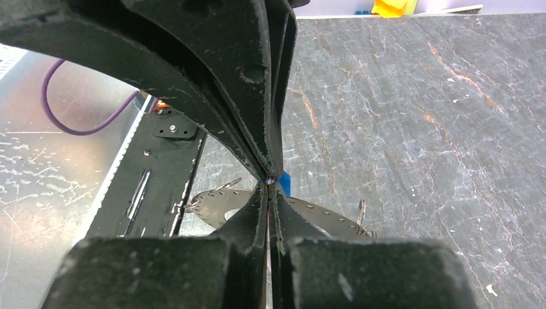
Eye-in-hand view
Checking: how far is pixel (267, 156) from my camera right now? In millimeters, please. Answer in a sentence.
The camera sees pixel (267, 156) at a depth of 126 millimeters.

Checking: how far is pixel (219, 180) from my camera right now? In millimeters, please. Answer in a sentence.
The camera sees pixel (219, 180) at a depth of 385 millimeters.

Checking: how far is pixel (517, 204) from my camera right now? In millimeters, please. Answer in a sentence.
The camera sees pixel (517, 204) at a depth of 328 millimeters.

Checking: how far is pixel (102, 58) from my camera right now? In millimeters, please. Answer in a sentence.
The camera sees pixel (102, 58) at a depth of 66 millimeters.

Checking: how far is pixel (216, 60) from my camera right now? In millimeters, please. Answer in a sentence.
The camera sees pixel (216, 60) at a depth of 73 millimeters.

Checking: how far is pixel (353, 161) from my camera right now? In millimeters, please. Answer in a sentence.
The camera sees pixel (353, 161) at a depth of 382 millimeters.

